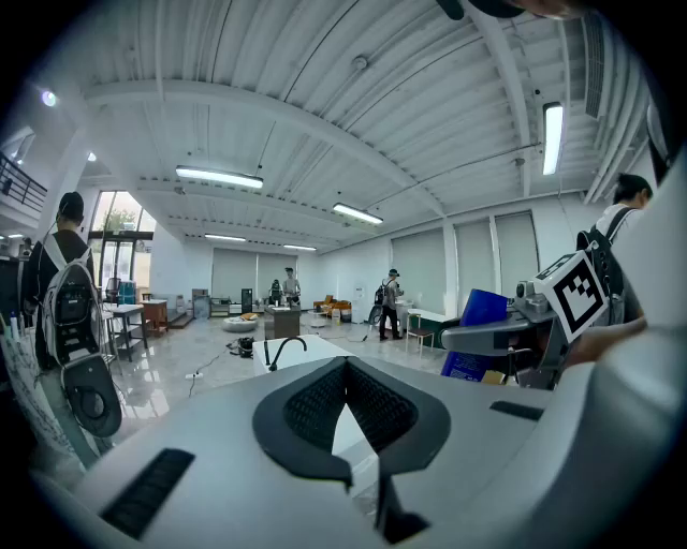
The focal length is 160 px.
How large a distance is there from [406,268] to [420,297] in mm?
843

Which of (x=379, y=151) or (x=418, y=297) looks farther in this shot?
(x=418, y=297)

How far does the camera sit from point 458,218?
10.081 ft

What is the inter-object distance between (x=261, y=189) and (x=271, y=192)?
197mm

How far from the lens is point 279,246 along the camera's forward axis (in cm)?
539.4

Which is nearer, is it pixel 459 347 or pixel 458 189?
pixel 459 347

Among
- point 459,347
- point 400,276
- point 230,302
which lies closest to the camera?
point 459,347

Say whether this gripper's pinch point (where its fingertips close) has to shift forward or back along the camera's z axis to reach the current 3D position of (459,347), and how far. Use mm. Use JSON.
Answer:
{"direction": "forward", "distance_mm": 37}

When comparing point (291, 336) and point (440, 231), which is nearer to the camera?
point (291, 336)

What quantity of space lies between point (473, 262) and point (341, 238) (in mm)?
4090

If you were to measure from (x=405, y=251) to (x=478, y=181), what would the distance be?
2.405 metres

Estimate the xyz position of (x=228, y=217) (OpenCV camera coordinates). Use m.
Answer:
(-2.951, -1.485, 3.485)

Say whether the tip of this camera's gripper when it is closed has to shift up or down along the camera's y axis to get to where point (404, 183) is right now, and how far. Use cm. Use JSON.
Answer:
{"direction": "up", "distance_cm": 145.6}

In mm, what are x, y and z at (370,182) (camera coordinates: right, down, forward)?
(461, -1584, 2528)

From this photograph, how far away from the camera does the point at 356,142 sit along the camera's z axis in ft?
5.205

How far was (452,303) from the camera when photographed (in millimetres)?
3052

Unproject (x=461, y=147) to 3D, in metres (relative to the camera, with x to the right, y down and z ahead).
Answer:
(1.520, -1.664, 1.495)

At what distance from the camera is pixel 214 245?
452.6cm

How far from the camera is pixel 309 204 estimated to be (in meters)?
3.251

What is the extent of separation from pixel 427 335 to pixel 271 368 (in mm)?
2463

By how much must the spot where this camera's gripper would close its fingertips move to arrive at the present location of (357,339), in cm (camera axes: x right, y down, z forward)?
(31.2, 141.1, 341.0)

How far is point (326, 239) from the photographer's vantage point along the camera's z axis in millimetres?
5635

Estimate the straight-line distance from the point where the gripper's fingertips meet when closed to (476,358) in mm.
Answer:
160

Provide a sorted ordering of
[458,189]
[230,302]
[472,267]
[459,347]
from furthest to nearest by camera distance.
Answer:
[230,302] > [472,267] > [458,189] > [459,347]

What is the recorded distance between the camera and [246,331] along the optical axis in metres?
3.589

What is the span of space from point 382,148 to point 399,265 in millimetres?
3044

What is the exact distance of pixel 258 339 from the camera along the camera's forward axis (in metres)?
3.146
